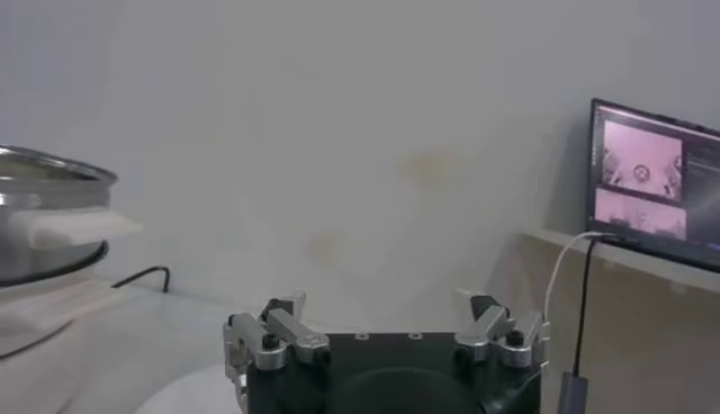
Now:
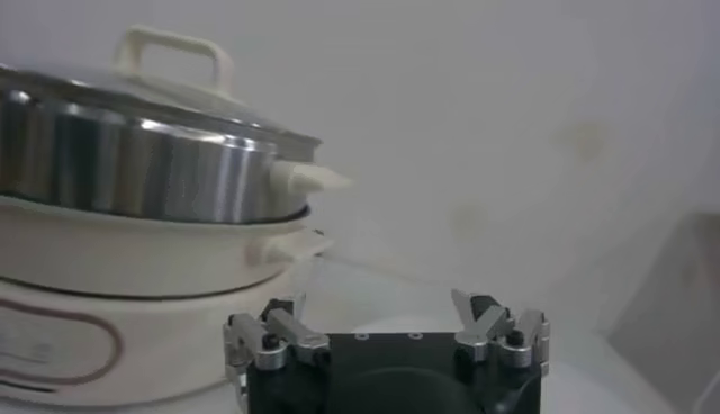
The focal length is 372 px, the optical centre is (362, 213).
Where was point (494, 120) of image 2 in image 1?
[344, 149]
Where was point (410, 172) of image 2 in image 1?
[264, 200]
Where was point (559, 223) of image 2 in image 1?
[409, 245]
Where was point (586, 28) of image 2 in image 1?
[421, 67]
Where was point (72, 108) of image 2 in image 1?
out of view
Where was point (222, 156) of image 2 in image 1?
out of view
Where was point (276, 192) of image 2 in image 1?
[21, 249]
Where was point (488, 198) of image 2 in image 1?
[343, 224]
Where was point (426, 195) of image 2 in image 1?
[282, 222]
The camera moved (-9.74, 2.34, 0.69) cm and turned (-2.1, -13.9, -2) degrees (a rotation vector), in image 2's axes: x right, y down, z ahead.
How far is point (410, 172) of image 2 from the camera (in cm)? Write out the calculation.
Match in image 1: (264, 200)
Lens distortion: small
Corrected for the turn = (264, 200) rotated by (2.1, 13.9, 2) degrees = (357, 185)
Disparity in x = 357 − 410 = -53 px
Pixels from centre = 357 − 362 = -5 px
Depth = (focal length × move right − pixels from centre × move ahead) / disparity = (372 × (-9.74) − (-5) × 0.69) / (-53) = (-3623.28 − (-3.45)) / (-53) = -3619.83 / (-53) = 68.3 cm
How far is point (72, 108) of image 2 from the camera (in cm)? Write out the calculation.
Match in image 1: out of view, so can't triangulate
Depth by eye ≈ 20.6 cm
